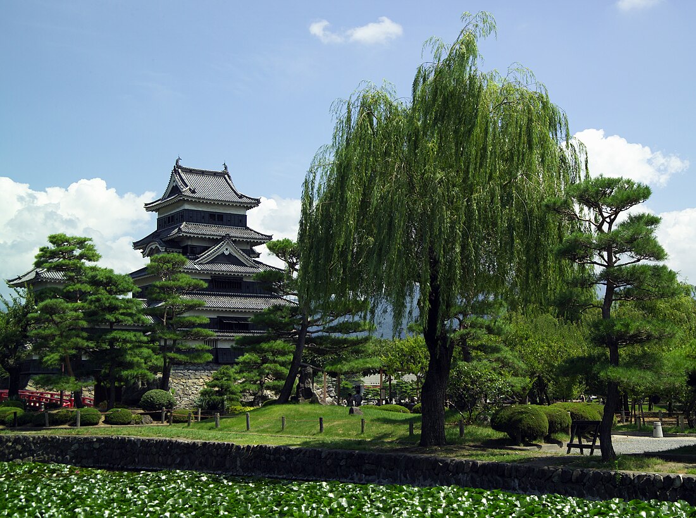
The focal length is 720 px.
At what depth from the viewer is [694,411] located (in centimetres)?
2894

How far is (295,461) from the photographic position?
17.9 metres

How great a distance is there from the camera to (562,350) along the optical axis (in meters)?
31.0

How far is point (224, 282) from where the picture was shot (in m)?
40.2

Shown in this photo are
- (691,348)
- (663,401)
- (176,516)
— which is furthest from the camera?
(663,401)

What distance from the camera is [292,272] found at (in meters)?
30.4

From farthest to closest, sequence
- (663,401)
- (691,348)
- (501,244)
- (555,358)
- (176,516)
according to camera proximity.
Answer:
(663,401), (555,358), (691,348), (501,244), (176,516)

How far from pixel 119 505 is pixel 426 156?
9.82 m

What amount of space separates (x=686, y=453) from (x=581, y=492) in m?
3.06

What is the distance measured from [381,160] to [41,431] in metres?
17.0

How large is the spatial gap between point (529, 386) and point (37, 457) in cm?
1843

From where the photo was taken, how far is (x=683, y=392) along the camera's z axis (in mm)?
23922

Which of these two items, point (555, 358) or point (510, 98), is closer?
point (510, 98)

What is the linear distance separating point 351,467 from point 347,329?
1254 cm

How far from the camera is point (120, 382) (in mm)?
33219

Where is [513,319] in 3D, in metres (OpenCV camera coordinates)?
(4.83, 1.77, 20.91)

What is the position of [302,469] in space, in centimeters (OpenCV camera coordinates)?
(-113, 519, 1764)

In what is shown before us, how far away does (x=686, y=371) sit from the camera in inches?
669

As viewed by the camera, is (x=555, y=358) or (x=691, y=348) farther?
(x=555, y=358)

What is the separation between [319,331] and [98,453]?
10.5 metres

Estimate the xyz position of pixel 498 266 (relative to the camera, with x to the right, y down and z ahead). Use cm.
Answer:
(343, 17, 1633)

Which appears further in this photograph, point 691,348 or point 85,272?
point 85,272

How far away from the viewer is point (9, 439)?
24672mm
